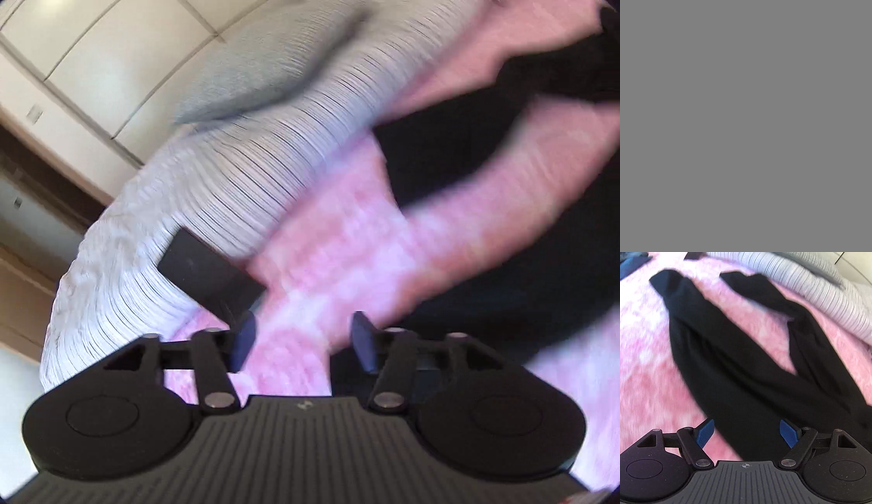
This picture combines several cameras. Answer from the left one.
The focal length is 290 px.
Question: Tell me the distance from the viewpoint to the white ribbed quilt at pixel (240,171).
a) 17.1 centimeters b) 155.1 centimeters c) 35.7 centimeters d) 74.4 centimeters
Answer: c)

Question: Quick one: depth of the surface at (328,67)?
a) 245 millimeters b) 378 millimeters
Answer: b)

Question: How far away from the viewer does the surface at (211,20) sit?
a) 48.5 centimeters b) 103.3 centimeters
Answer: b)

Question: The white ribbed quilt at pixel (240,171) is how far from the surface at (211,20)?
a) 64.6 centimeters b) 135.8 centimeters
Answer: b)

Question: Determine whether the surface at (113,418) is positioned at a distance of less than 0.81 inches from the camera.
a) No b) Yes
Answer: a)

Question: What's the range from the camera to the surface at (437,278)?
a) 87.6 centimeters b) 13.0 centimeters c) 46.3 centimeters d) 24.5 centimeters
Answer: d)

